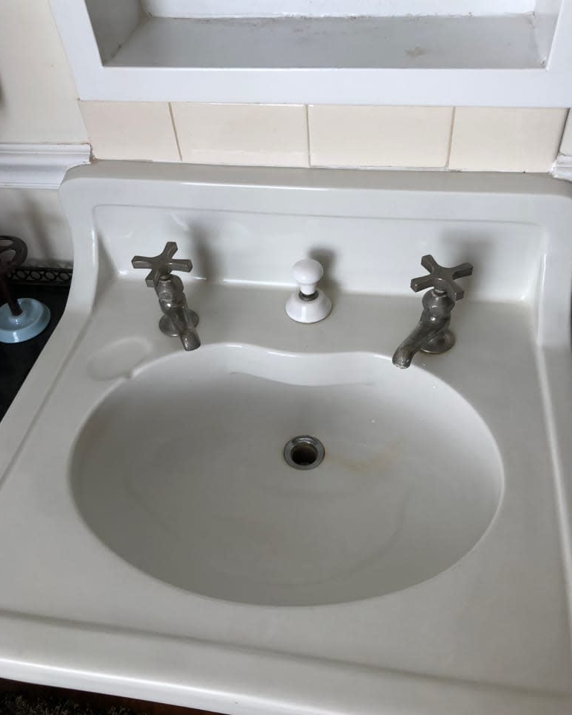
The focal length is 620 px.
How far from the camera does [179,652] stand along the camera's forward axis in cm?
52

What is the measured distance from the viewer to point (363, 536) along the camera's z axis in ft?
2.31

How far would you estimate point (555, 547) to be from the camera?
1.86ft

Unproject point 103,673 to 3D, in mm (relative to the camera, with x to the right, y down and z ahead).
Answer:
(-153, 264, 516)

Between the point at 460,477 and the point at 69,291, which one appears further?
the point at 69,291

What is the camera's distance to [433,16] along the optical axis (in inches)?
28.9

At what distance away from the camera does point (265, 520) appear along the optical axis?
736 millimetres

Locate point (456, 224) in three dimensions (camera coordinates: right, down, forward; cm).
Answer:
(20, -16, 73)

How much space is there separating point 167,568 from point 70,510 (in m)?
0.12

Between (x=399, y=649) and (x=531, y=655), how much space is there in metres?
0.11

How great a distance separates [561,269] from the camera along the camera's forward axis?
2.36ft

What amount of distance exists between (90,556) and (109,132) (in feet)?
1.64

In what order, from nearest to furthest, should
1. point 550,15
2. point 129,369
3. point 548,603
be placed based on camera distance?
point 548,603 < point 550,15 < point 129,369

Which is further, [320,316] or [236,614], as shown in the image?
[320,316]

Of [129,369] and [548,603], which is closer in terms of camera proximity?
[548,603]

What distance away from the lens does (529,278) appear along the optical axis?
757 mm

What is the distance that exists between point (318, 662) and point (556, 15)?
0.64m

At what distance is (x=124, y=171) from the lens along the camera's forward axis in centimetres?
77

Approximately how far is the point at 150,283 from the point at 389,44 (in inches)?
15.1

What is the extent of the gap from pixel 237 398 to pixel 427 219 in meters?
0.33

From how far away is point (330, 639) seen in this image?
1.72ft

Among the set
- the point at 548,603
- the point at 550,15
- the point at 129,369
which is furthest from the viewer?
the point at 129,369

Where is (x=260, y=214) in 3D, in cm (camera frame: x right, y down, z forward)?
(-3, -18, 77)
